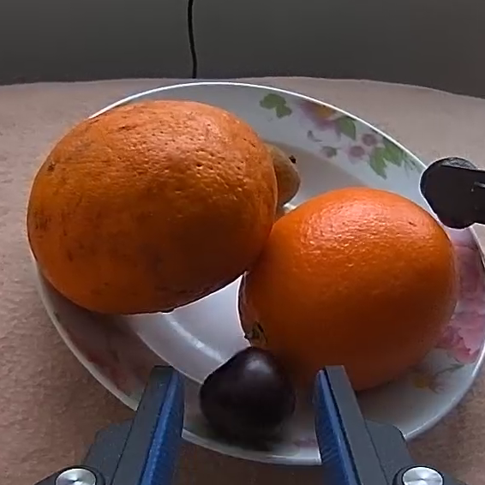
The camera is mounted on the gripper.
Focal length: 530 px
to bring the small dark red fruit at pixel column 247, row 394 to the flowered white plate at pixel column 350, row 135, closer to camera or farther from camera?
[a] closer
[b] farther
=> b
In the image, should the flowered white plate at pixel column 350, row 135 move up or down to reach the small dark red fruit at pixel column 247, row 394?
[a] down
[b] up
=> a
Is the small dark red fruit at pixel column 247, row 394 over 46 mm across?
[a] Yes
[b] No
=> b
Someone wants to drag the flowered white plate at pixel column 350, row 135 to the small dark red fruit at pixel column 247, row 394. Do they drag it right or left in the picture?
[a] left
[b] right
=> a
